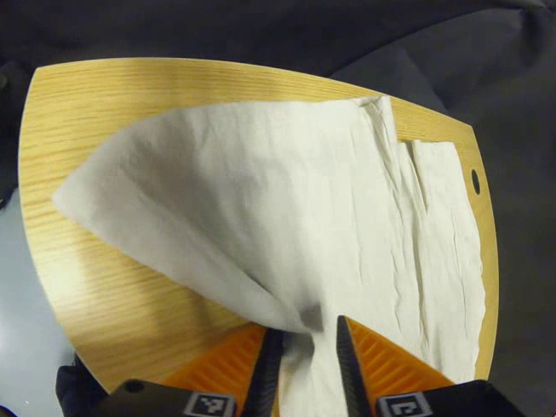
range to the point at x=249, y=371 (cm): 8.9
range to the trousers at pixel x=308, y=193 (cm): 17.7
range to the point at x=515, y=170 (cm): 49.0
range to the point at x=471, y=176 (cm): 47.1
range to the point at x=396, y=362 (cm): 8.9
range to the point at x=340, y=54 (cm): 54.3
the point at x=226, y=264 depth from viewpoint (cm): 14.0
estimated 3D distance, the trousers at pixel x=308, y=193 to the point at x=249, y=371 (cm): 12.6
